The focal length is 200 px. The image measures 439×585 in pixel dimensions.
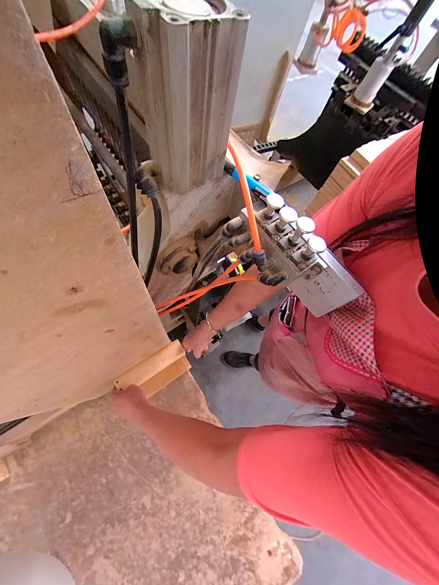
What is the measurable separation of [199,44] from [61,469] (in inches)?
33.03

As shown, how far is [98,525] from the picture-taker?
49.8 centimetres

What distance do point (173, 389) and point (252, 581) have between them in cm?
46.5

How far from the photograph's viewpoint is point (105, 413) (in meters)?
0.576

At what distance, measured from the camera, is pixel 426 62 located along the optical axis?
158.1 centimetres

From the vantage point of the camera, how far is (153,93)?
153mm

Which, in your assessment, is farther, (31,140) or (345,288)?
(345,288)

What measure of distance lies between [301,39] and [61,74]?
2.043 metres

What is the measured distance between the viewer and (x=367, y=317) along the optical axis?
0.221 metres

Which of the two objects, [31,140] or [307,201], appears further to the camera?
[307,201]

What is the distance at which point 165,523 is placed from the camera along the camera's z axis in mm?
512

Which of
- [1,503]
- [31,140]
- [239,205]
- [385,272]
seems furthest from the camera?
[1,503]

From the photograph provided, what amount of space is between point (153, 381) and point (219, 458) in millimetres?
353

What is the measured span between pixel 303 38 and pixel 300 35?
0.058 metres

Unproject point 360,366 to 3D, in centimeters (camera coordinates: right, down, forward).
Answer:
(15.0, 7.9, 21.5)

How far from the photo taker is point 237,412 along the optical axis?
111.5cm

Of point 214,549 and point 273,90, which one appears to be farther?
point 273,90

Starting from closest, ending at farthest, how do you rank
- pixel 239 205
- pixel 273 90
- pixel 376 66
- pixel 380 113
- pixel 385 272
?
1. pixel 385 272
2. pixel 239 205
3. pixel 376 66
4. pixel 380 113
5. pixel 273 90

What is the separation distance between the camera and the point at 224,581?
47.9 cm

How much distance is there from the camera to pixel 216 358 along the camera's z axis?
49.13 inches

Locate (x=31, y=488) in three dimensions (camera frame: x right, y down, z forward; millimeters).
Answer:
(-471, 491, 504)

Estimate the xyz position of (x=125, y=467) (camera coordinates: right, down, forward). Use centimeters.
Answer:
(-25.1, 47.0, 54.2)

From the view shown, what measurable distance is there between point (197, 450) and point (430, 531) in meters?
0.257
